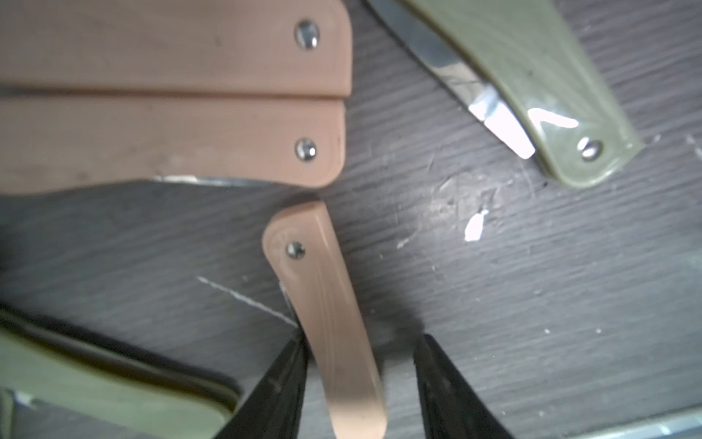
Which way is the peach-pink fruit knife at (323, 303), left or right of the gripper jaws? left
